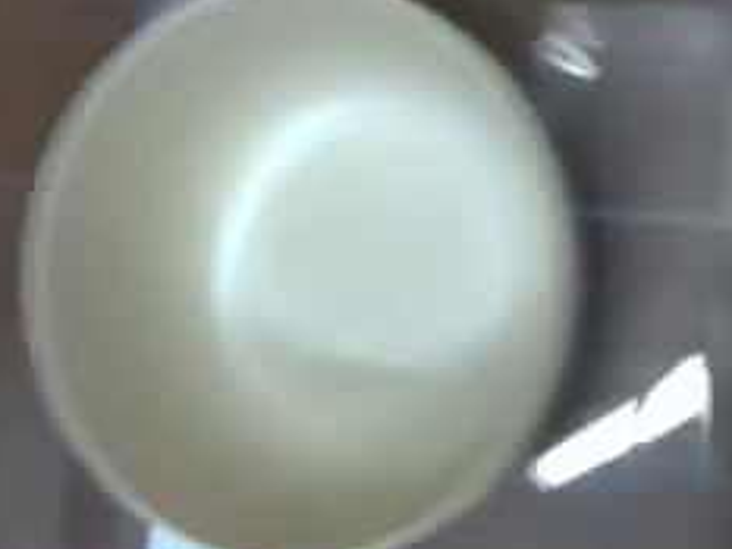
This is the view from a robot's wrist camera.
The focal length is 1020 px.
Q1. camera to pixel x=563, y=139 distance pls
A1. Pixel x=563, y=139 sits about 362 millimeters away.

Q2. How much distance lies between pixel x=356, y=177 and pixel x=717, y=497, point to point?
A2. It's about 167 millimeters.

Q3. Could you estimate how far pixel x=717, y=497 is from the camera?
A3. Maybe 337 millimeters.

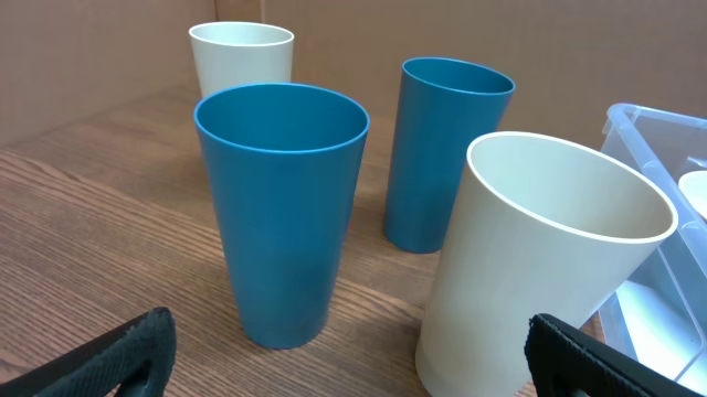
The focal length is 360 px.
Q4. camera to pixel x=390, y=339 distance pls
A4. Pixel x=390, y=339 sits about 274 millimeters away.

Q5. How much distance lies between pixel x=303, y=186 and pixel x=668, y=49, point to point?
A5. It's about 525 millimeters.

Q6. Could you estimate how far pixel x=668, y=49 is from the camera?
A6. Maybe 438 millimeters.

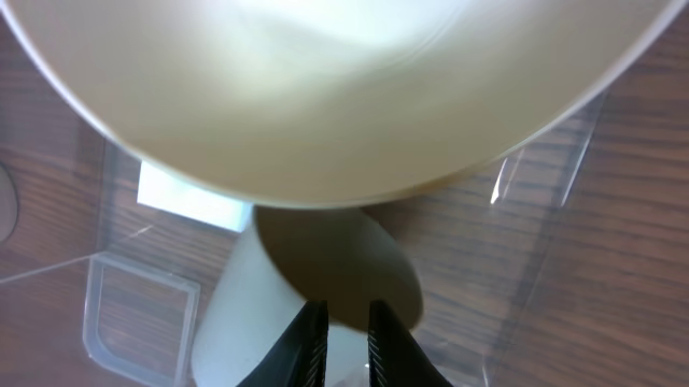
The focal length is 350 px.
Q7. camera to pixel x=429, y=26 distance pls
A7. Pixel x=429, y=26 sits about 140 millimeters away.

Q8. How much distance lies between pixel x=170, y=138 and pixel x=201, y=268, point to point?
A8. It's about 130 millimeters.

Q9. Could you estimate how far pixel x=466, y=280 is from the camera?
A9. Maybe 177 millimeters.

